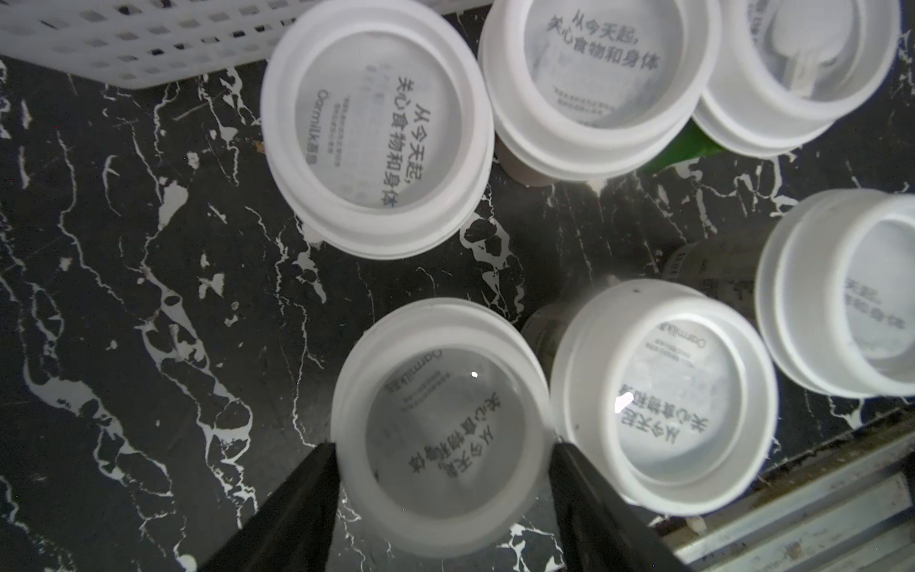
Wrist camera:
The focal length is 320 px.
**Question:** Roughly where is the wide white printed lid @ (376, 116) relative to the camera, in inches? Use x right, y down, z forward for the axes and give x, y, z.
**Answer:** -0.9, -1.8, 3.9

